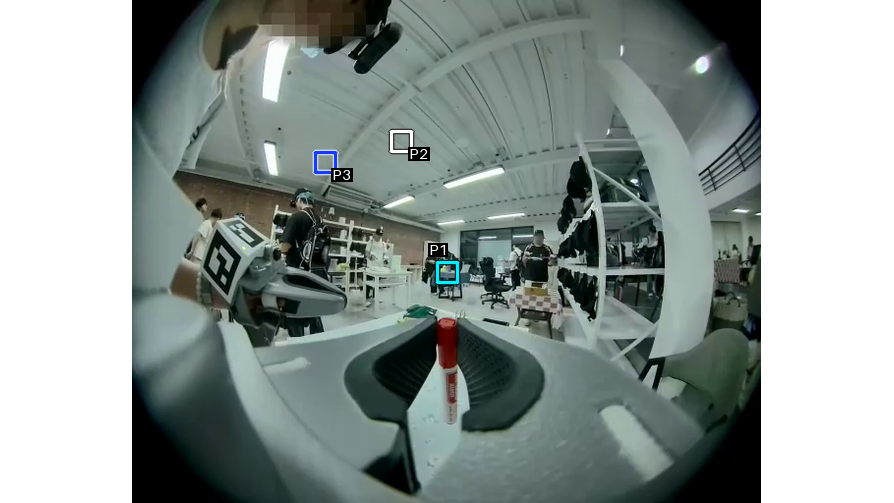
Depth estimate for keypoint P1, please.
3.62 m
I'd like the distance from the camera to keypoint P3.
2.27 m
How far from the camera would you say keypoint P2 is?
2.02 m
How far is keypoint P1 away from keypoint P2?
2.90 m
